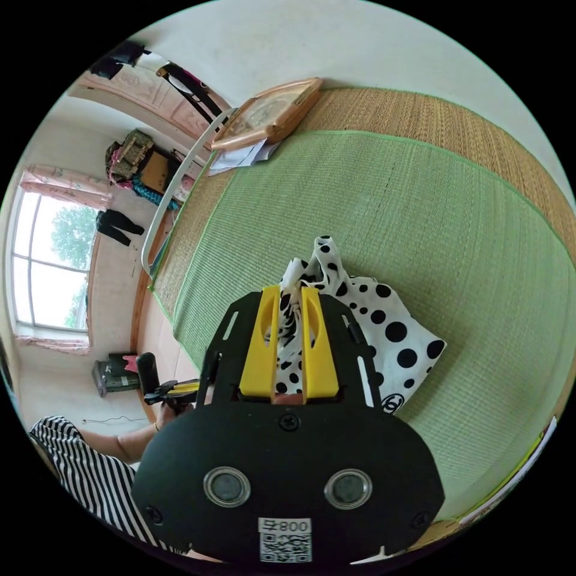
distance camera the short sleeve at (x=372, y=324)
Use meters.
0.22 meters
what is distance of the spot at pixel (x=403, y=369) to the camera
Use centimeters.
19 centimeters
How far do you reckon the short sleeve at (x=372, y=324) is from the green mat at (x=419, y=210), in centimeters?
22 centimeters
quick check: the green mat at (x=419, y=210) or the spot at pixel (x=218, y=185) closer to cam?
The green mat at (x=419, y=210)
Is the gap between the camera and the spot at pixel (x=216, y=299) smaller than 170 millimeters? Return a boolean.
False
